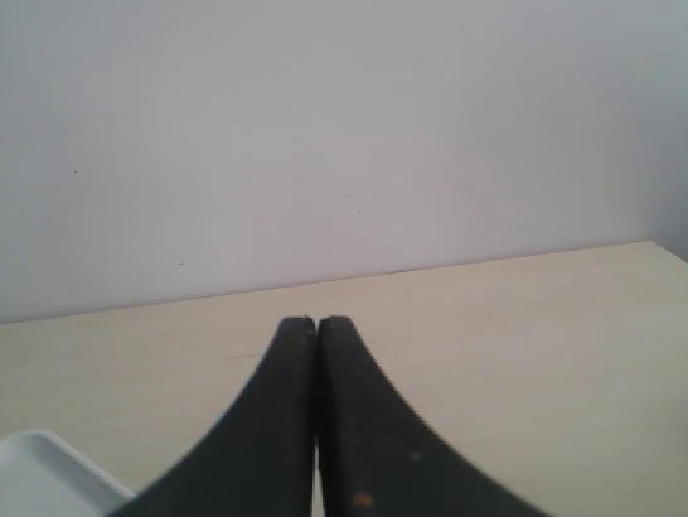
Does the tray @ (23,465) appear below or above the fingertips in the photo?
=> Below
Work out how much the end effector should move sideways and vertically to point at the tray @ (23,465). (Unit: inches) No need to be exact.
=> Left by 8 in and down by 11 in
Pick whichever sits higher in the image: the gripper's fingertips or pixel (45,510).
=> The gripper's fingertips
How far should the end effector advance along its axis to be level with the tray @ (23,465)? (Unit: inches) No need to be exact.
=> Around 11 in
